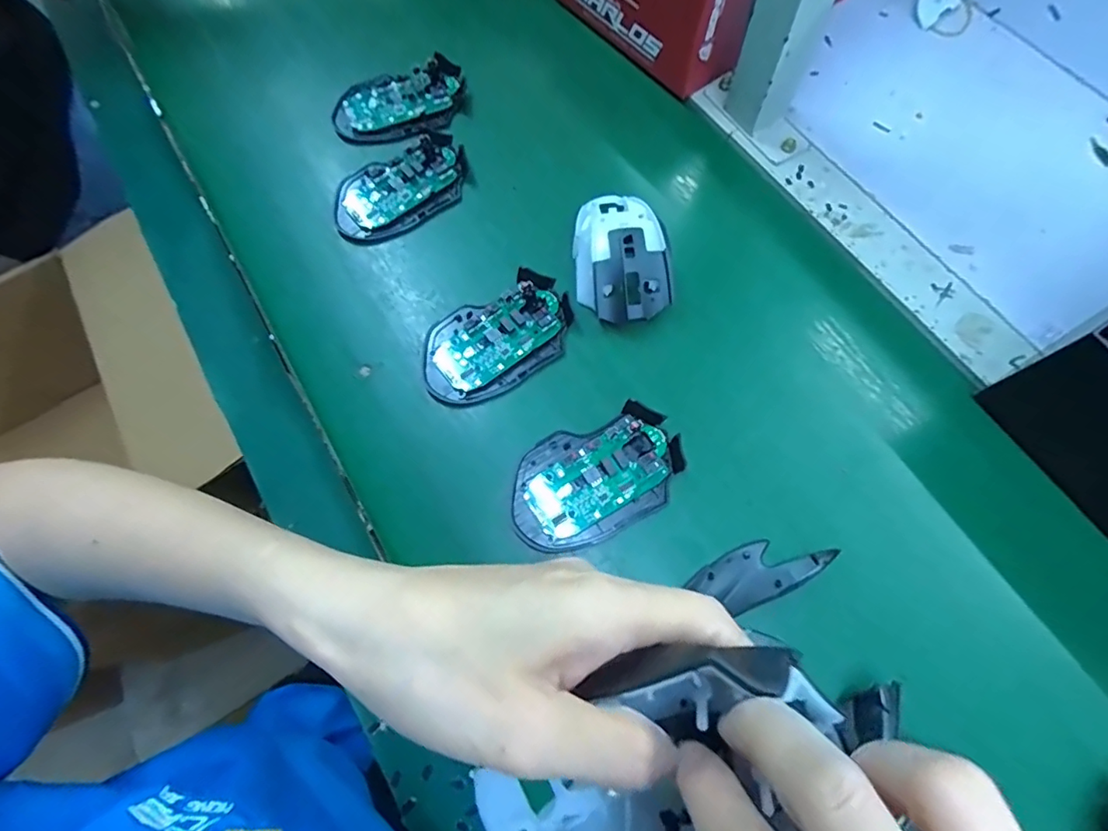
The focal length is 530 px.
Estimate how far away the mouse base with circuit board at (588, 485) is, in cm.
33.9
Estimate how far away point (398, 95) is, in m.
0.443
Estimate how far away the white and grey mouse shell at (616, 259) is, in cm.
38.8
